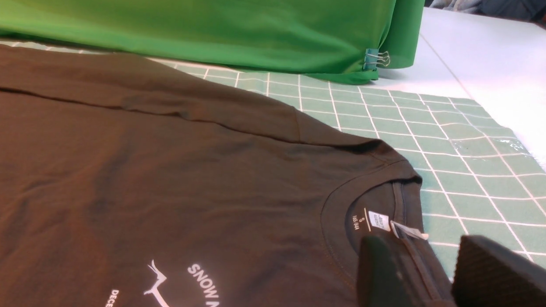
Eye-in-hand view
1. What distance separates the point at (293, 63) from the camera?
64.2 centimeters
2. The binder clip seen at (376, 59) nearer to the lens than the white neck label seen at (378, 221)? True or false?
false
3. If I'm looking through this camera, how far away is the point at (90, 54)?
59.2 centimeters
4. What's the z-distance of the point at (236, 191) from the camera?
38.5 centimeters
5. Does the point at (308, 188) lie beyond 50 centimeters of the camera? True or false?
false
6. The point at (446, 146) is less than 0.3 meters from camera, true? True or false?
false
